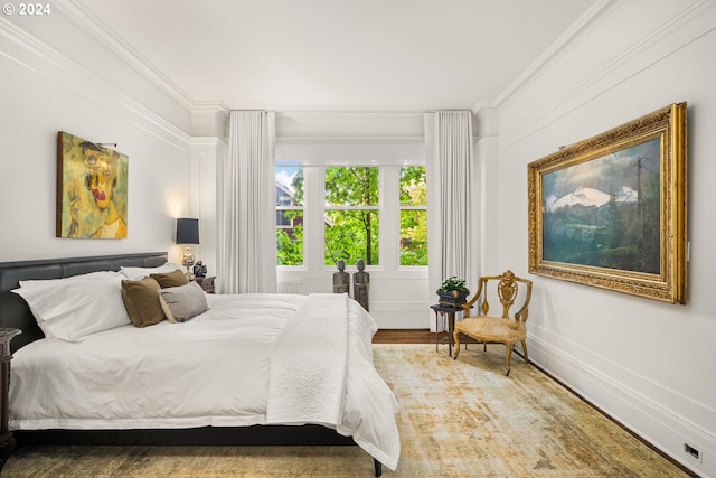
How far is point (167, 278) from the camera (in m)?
3.074
